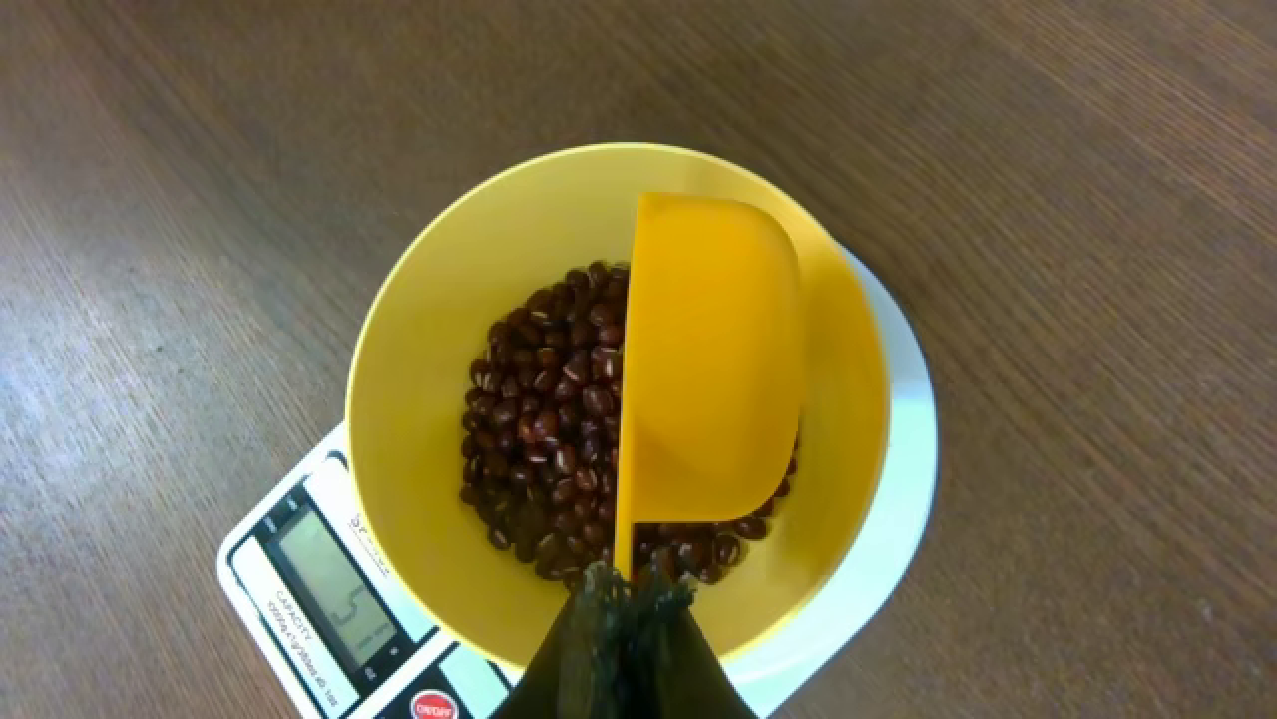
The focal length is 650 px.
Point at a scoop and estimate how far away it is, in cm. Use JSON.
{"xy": [711, 390], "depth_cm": 10.6}
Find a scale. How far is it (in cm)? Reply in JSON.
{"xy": [366, 660], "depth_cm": 19.8}
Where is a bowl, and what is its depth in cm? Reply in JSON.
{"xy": [543, 220], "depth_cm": 17.1}
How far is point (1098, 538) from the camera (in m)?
0.20
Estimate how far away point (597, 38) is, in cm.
26.5
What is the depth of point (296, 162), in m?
0.27
